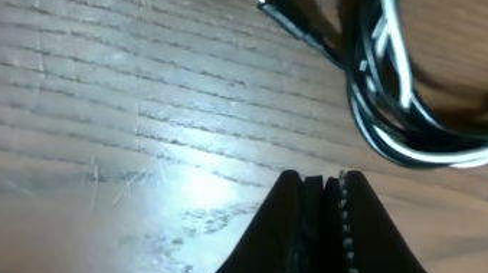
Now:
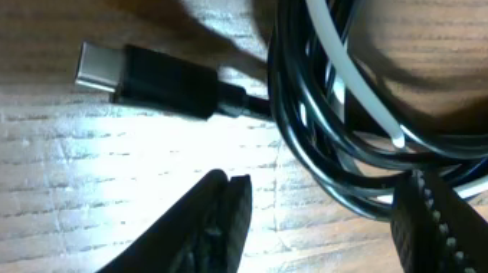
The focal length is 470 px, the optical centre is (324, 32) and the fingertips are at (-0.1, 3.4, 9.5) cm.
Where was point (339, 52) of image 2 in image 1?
[392, 25]
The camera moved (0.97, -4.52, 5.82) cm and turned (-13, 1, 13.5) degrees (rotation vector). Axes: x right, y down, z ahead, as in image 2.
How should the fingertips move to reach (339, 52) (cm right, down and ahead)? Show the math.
Same point in image 1: (392, 25)
Lens distortion: small
Corrected for the turn = (392, 25) rotated by (13, -1, -13.5) degrees = (369, -98)
Disparity in y = -98 - 52 = -150 px
Pixels from centre = -98 - 32 = -130 px
Depth = (focal length * move down - pixels from centre * move ahead) / disparity = (470 * (-4.52) - (-130) * 5.82) / (-150) = (-2124.4 - (-756.6)) / (-150) = -1367.8 / (-150) = 9.1 cm
Right of the camera = (x - centre x) * depth / focal length = (339 - 324) * 9.1 / 470 = 0.3 cm
Down from the camera = (y - centre y) * depth / focal length = (52 - 32) * 9.1 / 470 = 0.4 cm
Offset = (right, down, depth) - fingertips = (0.3, 0.4, 9.1) - (-0.1, 3.4, 9.5) = (0.4, -3.0, -0.4) cm
Would closing now pinch that exact spot? no
